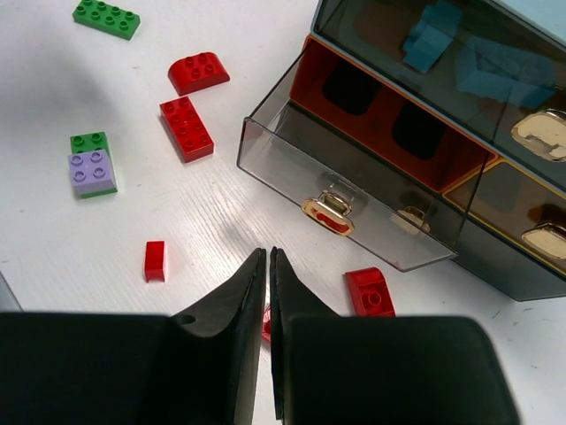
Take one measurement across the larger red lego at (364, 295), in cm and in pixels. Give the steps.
Real span ≈ 3.6 cm
Opposite edges: (352, 299), (387, 289)
Span in pixels = sqrt((387 - 352)^2 + (299 - 289)^2) = 36 px
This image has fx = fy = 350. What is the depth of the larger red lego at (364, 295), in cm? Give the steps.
Depth = focal length * real span / span in pixels = 350 * 3.6 / 36 = 35.0 cm
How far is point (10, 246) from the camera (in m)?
0.299
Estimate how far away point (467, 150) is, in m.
0.289
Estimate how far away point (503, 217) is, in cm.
29.5
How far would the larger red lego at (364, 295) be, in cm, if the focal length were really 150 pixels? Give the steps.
Depth = focal length * real span / span in pixels = 150 * 3.6 / 36 = 15.0 cm
